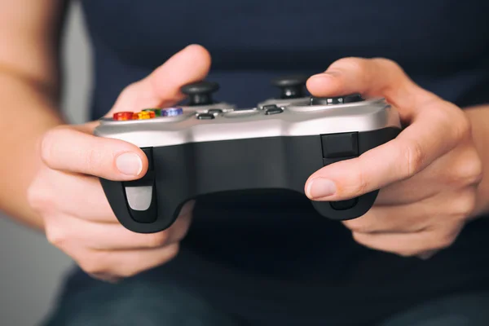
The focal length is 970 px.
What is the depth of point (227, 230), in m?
0.622
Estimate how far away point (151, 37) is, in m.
0.625
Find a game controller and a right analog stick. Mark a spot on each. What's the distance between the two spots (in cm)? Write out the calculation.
Game controller: pixel (241, 150), depth ≈ 47.2 cm
Right analog stick: pixel (291, 85), depth ≈ 52.7 cm
Gap in the image plane ≈ 4.4 cm
Depth gap = 52.7 - 47.2 = 5.5 cm
Total distance = sqrt(gap in the image plane^2 + depth gap^2) = sqrt(4.4^2 + 5.5^2) = 7.0 cm
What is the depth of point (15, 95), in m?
0.638
